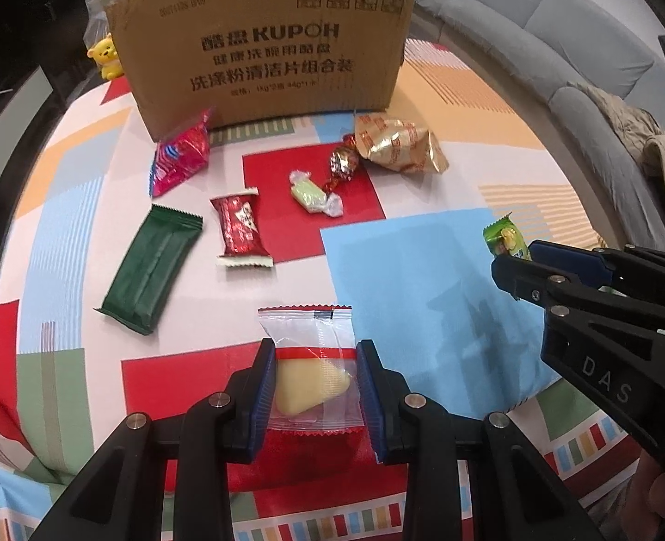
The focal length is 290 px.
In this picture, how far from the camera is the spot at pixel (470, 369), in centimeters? 16.2 centimeters from the camera.
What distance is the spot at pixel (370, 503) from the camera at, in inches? The depth is 6.9 inches.
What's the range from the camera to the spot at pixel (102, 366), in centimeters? Approximately 13.9 centimeters.
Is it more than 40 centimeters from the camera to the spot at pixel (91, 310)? no
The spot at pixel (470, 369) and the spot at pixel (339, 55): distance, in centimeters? Roughly 25.1 centimeters.
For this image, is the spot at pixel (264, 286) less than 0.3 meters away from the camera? yes
